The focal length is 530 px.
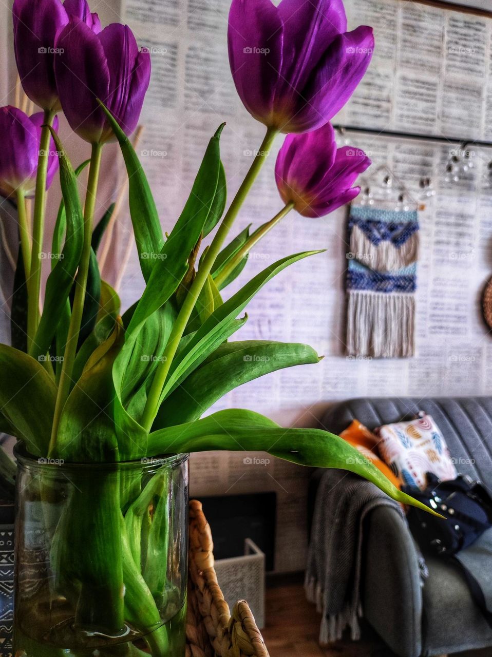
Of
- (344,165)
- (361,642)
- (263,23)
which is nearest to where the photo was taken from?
(263,23)

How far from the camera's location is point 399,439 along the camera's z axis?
2025mm

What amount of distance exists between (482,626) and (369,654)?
1.30 ft

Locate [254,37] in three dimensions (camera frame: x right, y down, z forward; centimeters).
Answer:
(1, -18, 33)

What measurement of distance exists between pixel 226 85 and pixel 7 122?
191 cm

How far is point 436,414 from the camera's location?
230 cm

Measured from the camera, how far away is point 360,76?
0.33 m

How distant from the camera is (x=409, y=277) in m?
2.41

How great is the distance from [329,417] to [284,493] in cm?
37

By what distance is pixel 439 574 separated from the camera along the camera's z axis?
161 centimetres

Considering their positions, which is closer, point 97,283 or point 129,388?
point 129,388

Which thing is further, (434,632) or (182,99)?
(182,99)

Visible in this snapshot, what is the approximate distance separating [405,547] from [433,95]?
2.01 meters

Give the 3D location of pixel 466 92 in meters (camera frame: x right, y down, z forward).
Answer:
(1.05, -1.12, 2.50)

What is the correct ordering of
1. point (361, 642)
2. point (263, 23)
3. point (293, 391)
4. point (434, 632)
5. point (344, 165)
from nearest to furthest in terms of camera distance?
point (263, 23), point (344, 165), point (434, 632), point (361, 642), point (293, 391)

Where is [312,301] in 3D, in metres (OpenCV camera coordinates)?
(0.29, -0.12, 2.31)

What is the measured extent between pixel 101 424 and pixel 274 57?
25 cm

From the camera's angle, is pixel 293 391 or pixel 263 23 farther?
pixel 293 391

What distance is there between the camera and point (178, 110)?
207cm

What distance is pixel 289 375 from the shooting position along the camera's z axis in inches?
90.0

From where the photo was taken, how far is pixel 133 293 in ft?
6.73

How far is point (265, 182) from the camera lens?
7.25 ft

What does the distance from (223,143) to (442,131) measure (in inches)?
43.0
